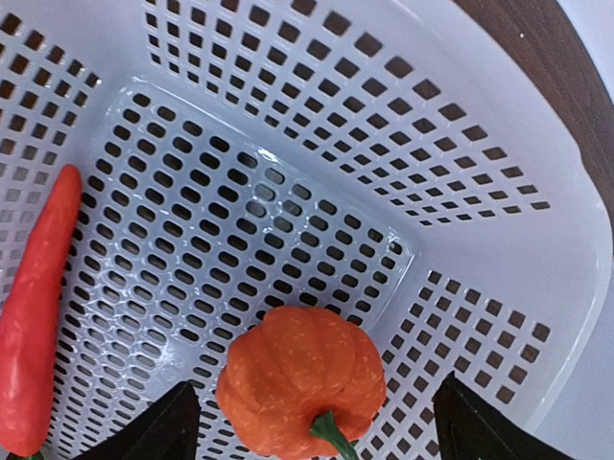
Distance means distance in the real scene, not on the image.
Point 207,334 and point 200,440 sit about 8 centimeters from each other.
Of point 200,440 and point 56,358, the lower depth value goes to point 56,358.
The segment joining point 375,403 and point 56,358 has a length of 18 centimeters.
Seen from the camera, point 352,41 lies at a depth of 8 centimeters.
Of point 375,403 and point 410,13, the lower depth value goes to point 410,13.
